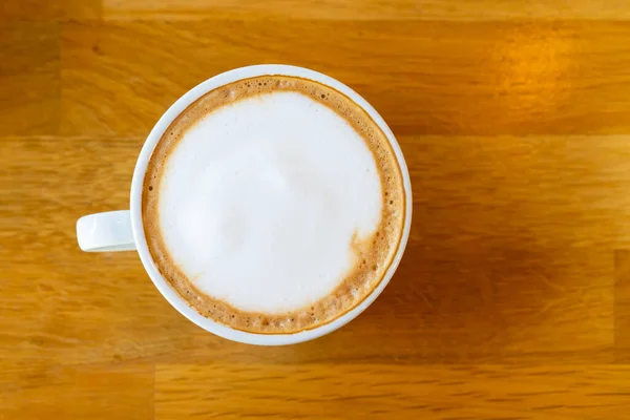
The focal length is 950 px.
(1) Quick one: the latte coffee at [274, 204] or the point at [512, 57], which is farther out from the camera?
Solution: point at [512, 57]
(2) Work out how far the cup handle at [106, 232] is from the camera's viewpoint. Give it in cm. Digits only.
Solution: 33.4
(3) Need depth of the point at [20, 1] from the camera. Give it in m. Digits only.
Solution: 0.386
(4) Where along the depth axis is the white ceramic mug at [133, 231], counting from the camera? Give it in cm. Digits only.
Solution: 33.6
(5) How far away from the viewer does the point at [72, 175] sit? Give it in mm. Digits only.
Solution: 382
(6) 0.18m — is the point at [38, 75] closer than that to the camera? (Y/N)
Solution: N
